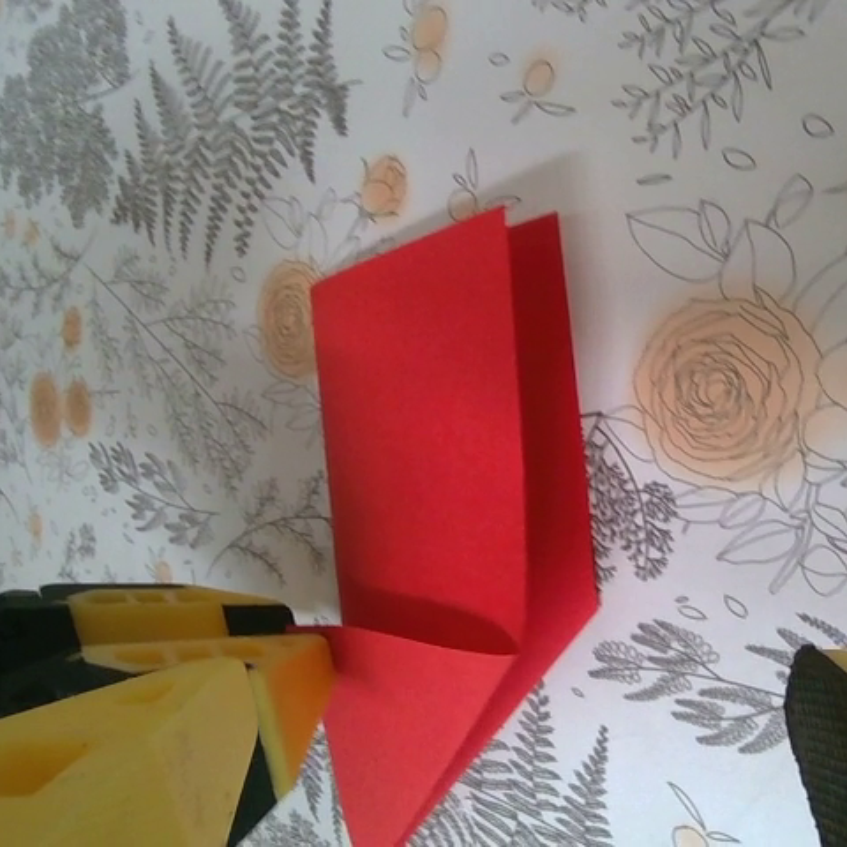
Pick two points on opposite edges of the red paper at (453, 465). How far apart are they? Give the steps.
Real span ≈ 13.6 cm
Edge pixels: (445, 232), (465, 768)
Apparent span = √((465 - 445)² + (768 - 232)²) = 536 px
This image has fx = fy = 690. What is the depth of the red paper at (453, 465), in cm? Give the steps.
Distance = focal length · real span / apparent span = 690 · 13.6 / 536 = 17.5 cm
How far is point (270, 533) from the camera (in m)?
0.245
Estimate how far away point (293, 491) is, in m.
0.236
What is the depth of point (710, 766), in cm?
15.3
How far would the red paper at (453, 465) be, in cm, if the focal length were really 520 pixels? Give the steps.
Distance = focal length · real span / apparent span = 520 · 13.6 / 536 = 13.2 cm
